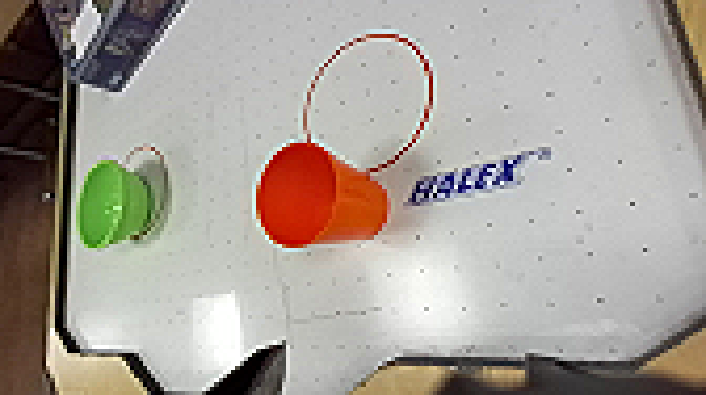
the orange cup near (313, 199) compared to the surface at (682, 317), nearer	the surface at (682, 317)
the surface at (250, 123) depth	40.5 cm
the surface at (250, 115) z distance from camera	40.7 cm
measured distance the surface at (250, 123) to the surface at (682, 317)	37.5 cm
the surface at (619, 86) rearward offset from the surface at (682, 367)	4.4 cm
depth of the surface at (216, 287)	39.9 cm
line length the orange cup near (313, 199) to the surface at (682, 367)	23.7 cm
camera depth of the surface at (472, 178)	26.4 cm
